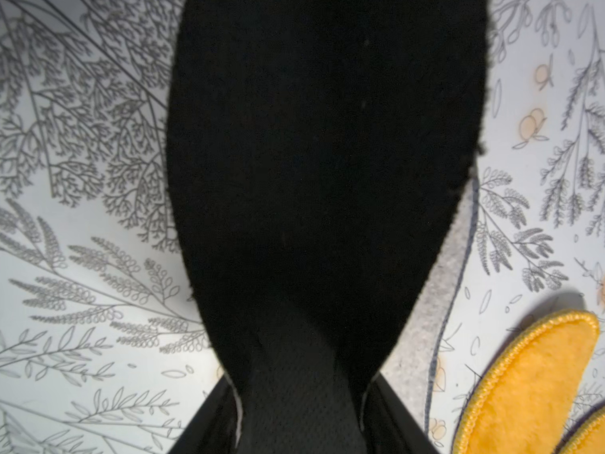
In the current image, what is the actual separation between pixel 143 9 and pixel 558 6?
15.7cm

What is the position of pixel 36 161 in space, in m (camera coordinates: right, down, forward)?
(-0.084, -0.019, 0.083)

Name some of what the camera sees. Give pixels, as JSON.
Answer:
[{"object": "black insole", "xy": [325, 154]}]

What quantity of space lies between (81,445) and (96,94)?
0.129 metres

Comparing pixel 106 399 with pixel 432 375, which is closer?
pixel 106 399

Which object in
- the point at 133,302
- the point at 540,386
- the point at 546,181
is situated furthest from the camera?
the point at 540,386

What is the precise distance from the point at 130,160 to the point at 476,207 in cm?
14.3

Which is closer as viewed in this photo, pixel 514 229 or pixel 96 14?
pixel 96 14

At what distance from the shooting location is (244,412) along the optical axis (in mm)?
78

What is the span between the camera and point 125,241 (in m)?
0.094

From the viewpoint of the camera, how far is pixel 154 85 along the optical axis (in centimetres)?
8.5

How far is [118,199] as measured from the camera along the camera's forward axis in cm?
9.1

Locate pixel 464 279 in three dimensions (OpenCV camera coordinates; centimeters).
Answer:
(8.0, 2.4, 13.4)

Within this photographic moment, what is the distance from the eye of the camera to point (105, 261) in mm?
94

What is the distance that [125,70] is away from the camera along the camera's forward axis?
8.3 centimetres

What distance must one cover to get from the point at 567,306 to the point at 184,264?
20.6 cm

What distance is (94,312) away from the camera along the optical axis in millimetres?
98

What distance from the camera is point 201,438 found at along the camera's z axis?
65 mm
